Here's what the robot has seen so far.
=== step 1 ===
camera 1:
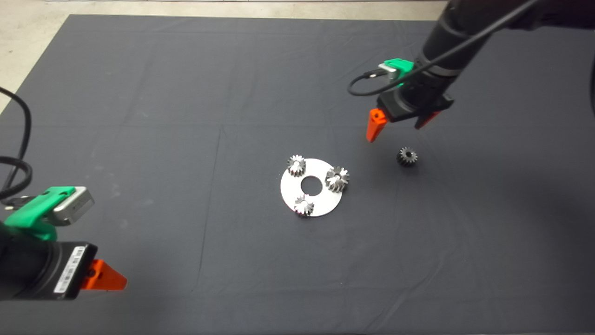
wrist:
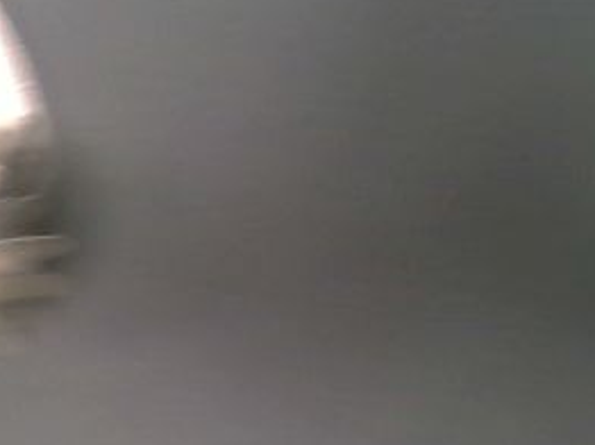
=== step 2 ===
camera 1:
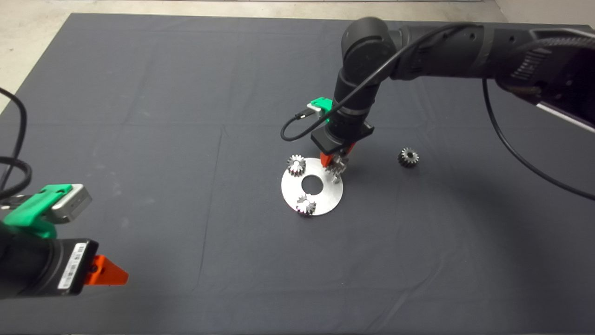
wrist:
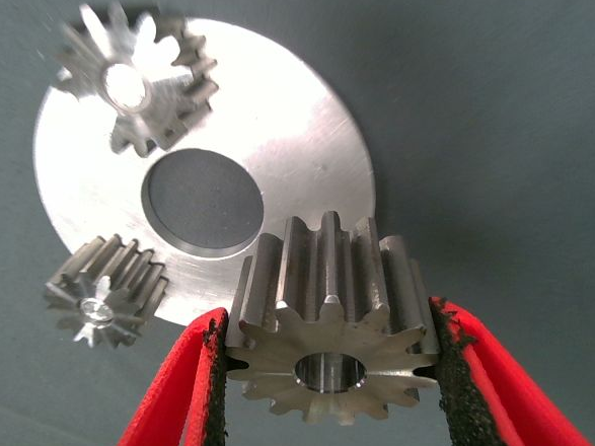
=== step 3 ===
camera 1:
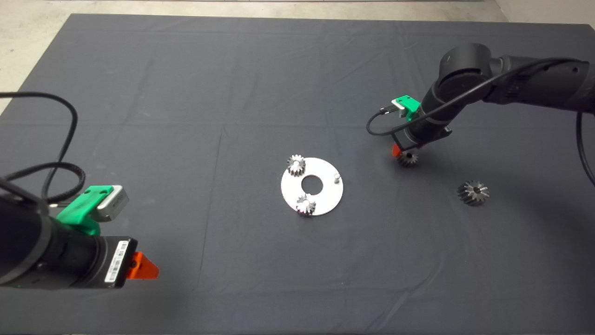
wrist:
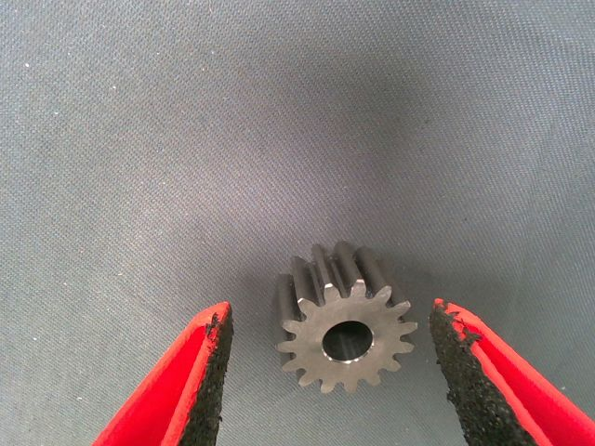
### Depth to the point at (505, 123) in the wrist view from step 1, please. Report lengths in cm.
20.6

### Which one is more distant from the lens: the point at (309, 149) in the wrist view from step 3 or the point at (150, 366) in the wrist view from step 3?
point at (150, 366) in the wrist view from step 3

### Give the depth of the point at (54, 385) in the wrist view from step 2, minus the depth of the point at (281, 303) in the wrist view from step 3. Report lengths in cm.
13.7

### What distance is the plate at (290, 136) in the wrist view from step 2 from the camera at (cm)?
14.5

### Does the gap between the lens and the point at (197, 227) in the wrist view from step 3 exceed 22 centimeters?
No

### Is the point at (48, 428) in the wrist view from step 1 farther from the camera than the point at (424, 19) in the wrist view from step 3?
Yes

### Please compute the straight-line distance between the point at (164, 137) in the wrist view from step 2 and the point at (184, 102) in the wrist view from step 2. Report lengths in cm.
1.3

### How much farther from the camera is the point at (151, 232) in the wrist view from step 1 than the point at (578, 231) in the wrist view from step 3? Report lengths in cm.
8.1

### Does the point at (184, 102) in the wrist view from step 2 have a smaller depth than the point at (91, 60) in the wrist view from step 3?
No

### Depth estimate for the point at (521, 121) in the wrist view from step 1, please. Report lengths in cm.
20.6

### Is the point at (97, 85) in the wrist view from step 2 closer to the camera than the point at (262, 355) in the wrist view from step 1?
Yes

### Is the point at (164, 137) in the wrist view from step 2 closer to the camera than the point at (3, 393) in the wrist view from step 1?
Yes

